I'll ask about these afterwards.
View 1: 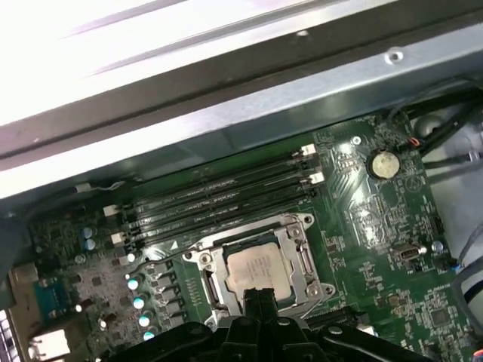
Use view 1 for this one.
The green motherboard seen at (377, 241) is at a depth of 0.225 m.
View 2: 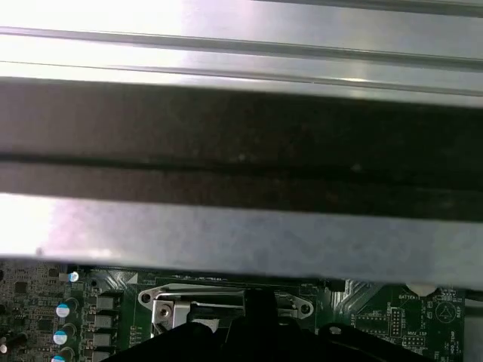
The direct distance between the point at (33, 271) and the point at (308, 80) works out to 0.213 m.
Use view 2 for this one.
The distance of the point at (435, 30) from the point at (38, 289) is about 0.308 m.
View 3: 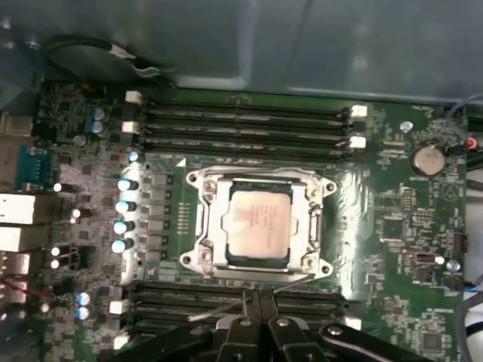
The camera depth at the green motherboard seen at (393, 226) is 0.205 m.
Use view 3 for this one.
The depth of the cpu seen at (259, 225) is 0.196 m.
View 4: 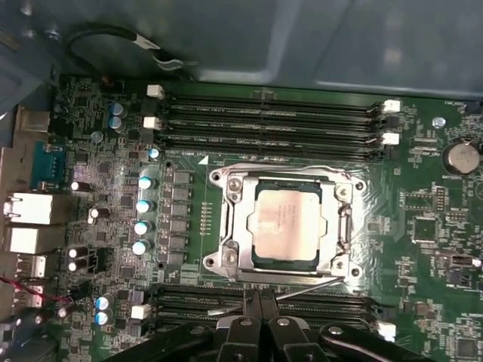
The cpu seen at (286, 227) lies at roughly 0.187 m from the camera.
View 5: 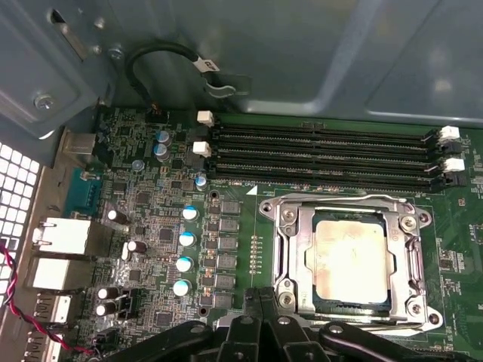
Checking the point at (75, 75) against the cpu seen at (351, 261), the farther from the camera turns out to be the cpu seen at (351, 261).
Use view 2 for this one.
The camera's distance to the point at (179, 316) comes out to 0.169 m.
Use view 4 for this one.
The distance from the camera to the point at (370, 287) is 0.193 m.
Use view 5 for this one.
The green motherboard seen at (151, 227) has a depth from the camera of 0.177 m.
